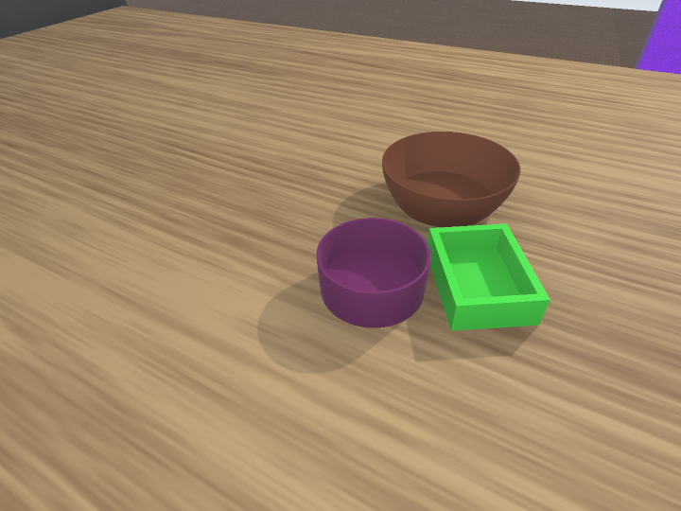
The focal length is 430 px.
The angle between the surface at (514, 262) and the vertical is 1 degree.
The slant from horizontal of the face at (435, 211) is 72 degrees.
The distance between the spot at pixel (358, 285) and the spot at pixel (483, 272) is 8 centimetres.
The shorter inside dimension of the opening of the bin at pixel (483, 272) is 4 centimetres.
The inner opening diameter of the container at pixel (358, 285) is 7 centimetres.
